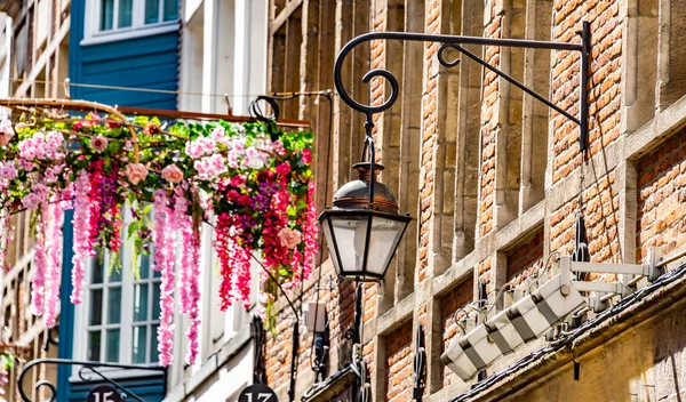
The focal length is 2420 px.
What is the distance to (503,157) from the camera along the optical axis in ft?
52.3

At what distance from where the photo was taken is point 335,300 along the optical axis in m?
21.0

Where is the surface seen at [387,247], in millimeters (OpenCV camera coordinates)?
(270, 284, 14820)

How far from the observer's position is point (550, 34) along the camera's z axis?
15477 mm

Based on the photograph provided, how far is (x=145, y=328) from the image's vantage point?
32.6 m

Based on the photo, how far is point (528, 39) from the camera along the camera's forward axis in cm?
1559

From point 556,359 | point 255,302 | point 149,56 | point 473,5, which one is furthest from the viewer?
point 149,56

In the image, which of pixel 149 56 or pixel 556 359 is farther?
pixel 149 56

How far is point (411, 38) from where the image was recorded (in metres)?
13.4

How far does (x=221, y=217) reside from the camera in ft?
66.9

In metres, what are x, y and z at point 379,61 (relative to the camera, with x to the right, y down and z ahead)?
(0.30, -1.16, 20.09)

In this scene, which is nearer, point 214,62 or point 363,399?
point 363,399

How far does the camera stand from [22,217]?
44.0 metres

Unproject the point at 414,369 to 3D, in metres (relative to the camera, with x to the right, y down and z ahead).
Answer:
(0.52, 1.23, 17.58)

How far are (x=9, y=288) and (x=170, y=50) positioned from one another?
14882 mm

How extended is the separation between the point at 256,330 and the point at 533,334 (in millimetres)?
11362

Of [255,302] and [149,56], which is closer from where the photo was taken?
[255,302]

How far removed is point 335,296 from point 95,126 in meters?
2.79

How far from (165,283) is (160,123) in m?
1.44

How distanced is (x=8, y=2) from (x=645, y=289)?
119 ft

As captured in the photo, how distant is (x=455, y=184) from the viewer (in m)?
17.3

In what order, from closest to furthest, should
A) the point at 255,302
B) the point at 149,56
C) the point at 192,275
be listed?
1. the point at 192,275
2. the point at 255,302
3. the point at 149,56

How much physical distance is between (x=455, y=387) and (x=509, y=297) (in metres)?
2.70
